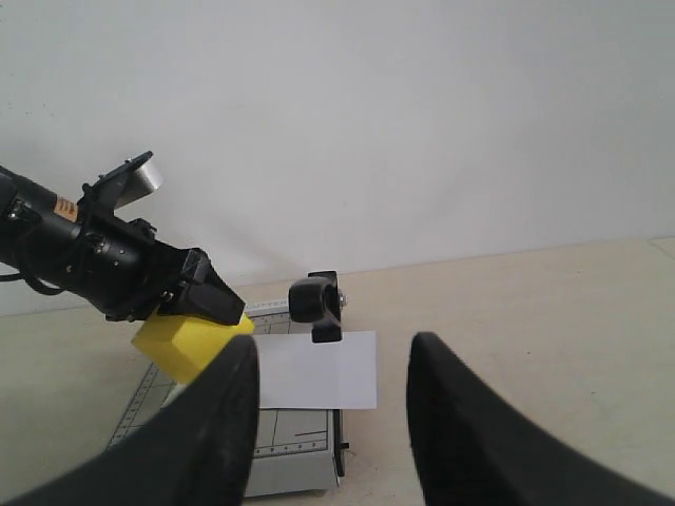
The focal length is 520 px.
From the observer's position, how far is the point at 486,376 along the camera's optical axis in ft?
1.563

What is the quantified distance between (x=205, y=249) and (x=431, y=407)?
24.84 inches

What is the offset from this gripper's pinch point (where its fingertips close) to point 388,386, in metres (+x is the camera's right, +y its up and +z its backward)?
(0.050, -0.113, -0.363)

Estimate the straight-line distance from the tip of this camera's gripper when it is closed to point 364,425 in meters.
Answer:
0.347

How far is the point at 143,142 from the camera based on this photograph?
637mm

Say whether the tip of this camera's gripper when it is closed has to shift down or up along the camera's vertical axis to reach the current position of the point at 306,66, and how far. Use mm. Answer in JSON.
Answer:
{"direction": "up", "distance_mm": 219}

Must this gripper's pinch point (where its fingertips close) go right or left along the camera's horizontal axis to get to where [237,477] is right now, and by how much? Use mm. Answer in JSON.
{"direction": "left", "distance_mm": 18}

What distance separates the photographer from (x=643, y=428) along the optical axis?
1.299ft

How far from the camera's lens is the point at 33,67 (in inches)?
23.65

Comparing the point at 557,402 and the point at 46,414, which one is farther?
the point at 46,414

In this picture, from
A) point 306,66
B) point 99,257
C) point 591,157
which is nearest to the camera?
point 99,257

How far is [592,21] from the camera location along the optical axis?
57.8 centimetres

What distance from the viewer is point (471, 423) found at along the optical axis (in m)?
0.080

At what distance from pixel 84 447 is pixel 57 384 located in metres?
0.132

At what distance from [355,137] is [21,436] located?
1.522 ft

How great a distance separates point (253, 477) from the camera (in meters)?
0.374

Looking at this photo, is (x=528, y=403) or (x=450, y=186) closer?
(x=528, y=403)

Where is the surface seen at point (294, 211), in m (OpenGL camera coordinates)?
(-0.053, 0.025, -0.675)

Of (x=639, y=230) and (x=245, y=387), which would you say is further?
(x=639, y=230)

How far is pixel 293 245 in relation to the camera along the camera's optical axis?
0.695 m

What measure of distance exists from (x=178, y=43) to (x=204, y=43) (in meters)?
0.028

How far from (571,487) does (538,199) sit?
651 millimetres

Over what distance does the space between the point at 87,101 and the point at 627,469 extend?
640mm

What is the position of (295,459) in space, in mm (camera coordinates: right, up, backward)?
(-28, -162, -369)

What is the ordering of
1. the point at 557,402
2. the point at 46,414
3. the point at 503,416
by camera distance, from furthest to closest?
the point at 46,414 > the point at 557,402 > the point at 503,416

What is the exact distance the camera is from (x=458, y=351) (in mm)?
518

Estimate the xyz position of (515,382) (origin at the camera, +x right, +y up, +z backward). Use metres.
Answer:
(0.160, -0.135, -0.465)
